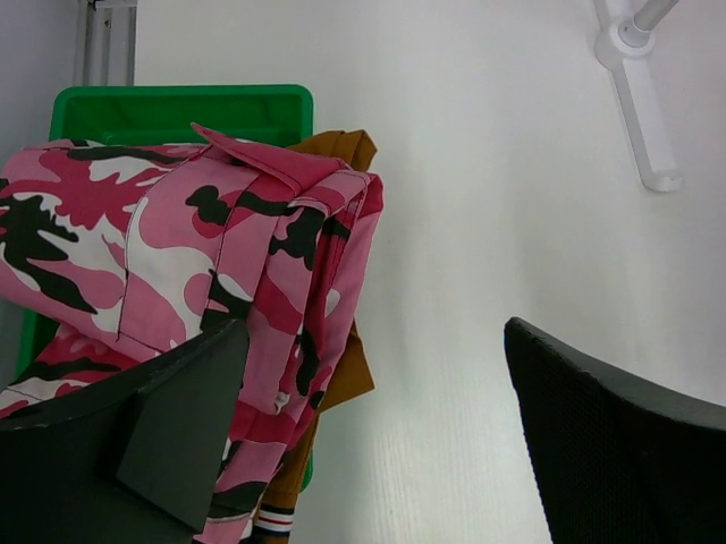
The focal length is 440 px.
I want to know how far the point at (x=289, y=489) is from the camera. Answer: The camera is 326 millimeters from the point at (x=289, y=489).
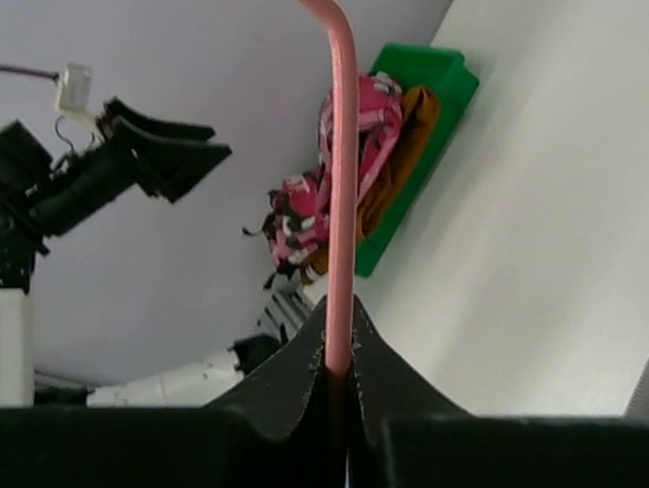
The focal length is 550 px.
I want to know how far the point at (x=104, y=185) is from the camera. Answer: The camera is 572 millimeters from the point at (x=104, y=185).
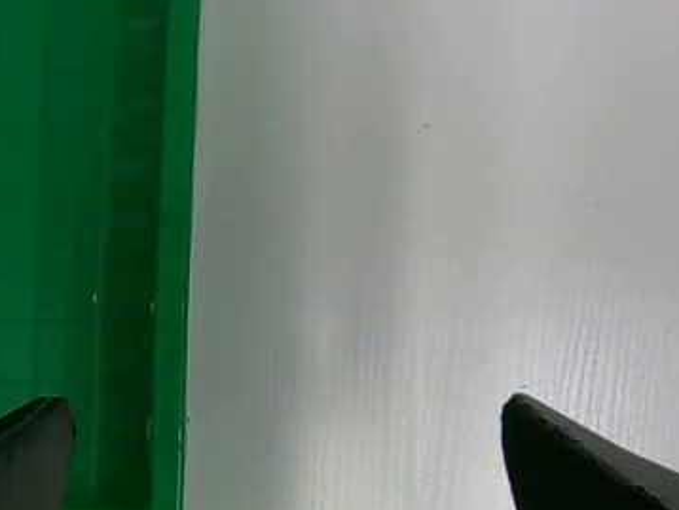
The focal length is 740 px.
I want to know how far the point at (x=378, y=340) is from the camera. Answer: The camera is 334 millimeters from the point at (x=378, y=340).
